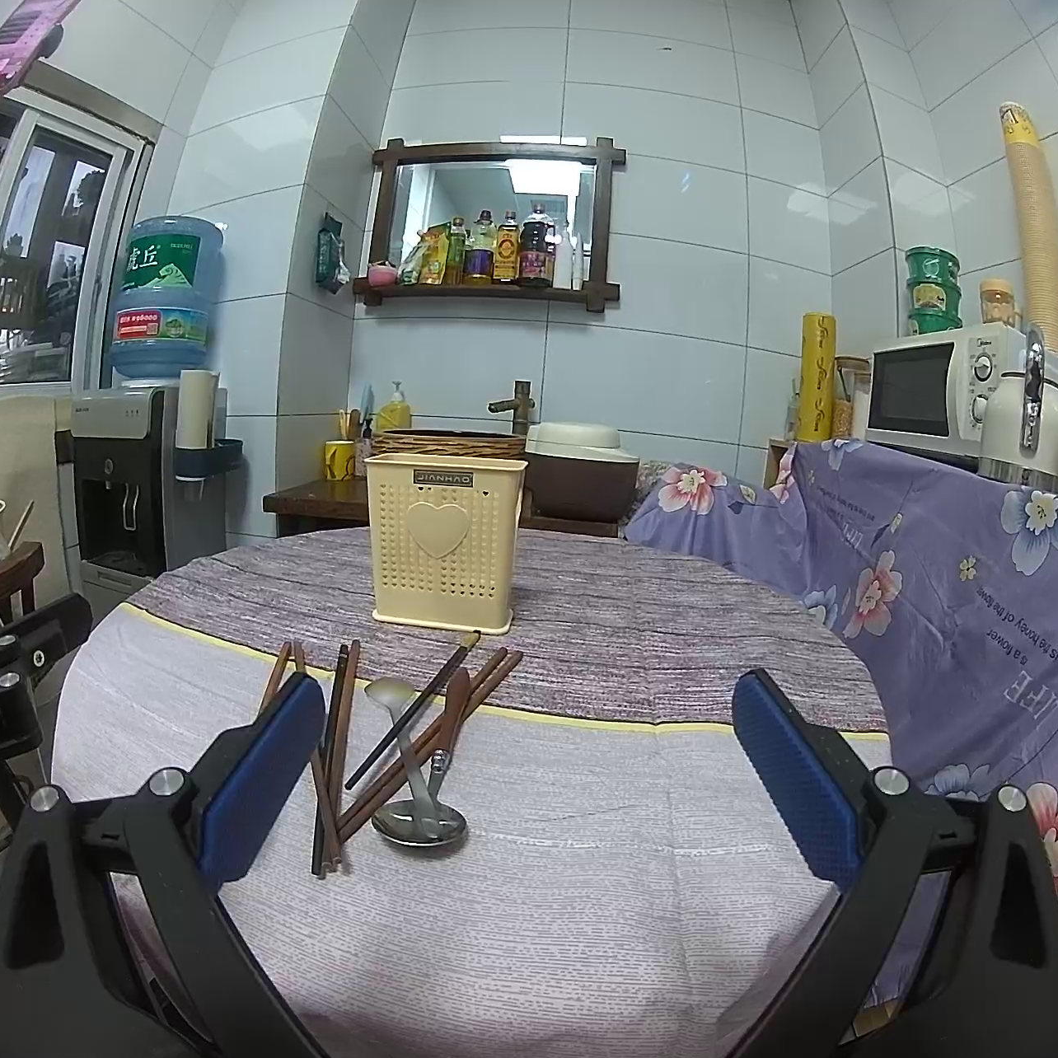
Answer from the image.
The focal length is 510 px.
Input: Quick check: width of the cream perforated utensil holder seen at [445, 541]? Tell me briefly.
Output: 13.2 cm
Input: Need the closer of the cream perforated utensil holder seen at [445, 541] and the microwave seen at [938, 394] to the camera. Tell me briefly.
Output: The cream perforated utensil holder, I think.
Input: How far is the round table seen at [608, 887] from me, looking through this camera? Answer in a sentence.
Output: That's 18.7 cm.
